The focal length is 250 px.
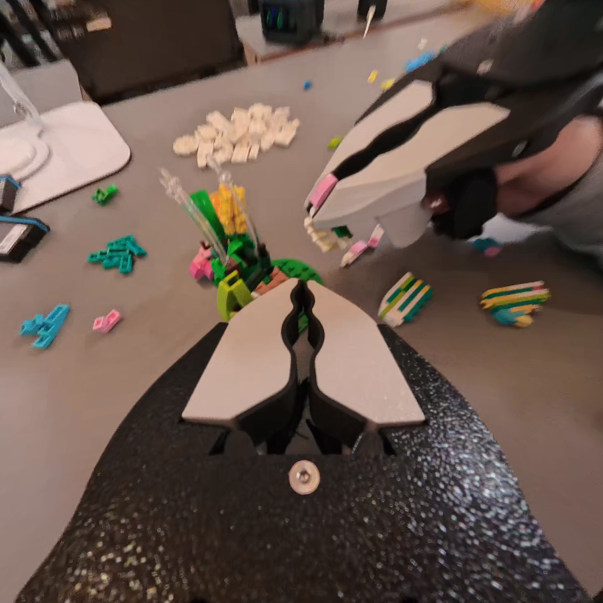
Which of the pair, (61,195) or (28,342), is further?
(61,195)

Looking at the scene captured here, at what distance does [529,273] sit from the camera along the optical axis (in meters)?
0.199

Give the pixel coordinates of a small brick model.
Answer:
[241, 254]

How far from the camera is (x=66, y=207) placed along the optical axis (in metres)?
0.248

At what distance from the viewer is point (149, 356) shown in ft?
0.580

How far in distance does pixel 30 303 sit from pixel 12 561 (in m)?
0.162

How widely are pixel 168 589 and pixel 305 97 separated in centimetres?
42.3

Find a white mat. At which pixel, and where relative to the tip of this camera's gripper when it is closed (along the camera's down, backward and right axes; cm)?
(65, 147), offset (-16.6, -14.4, -26.9)

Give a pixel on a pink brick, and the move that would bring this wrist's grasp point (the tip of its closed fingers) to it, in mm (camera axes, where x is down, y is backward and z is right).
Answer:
[107, 321], offset (24, -39, -140)

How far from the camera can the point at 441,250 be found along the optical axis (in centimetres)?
21.1

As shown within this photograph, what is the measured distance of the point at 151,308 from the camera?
194 millimetres

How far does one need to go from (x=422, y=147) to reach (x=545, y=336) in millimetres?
159

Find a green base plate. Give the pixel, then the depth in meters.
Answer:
[300, 267], 0.204 meters

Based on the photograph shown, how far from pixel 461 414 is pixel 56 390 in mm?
230

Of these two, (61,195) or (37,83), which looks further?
(37,83)

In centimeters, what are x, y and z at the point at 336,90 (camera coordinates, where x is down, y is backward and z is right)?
(-27.9, -33.4, 4.6)

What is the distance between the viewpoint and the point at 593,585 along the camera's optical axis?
0.119 m

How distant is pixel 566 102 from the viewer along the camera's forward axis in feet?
0.324

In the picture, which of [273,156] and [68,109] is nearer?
[273,156]

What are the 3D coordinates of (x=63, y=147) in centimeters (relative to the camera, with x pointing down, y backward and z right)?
(-17.4, -28.7, -26.9)

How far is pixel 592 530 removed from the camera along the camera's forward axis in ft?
0.419
